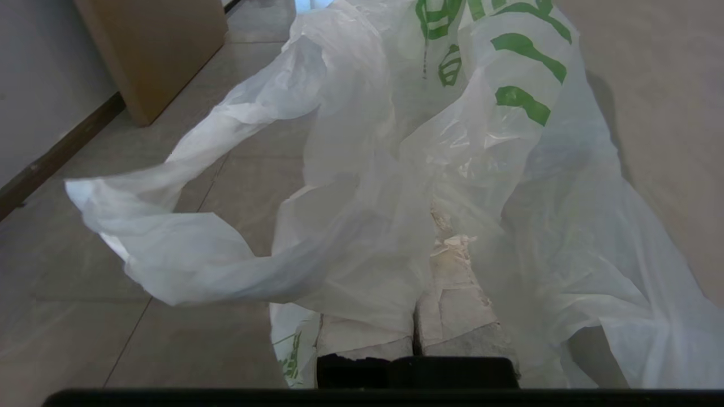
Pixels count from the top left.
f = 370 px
What's the extra depth of the surface at (169, 50) beyond the surface at (68, 242)? A rough figure will do.
Answer:
0.6 m.
Find the distance between the surface at (58, 20) and the camera. A rough figure will do.
Answer:
1.3 m.
distance camera the surface at (47, 122)
A rough figure will do.
Answer:
1.3 m.
I'm checking: the surface at (245, 68) further than 5 m from the camera? Yes or no?
Answer:
No.
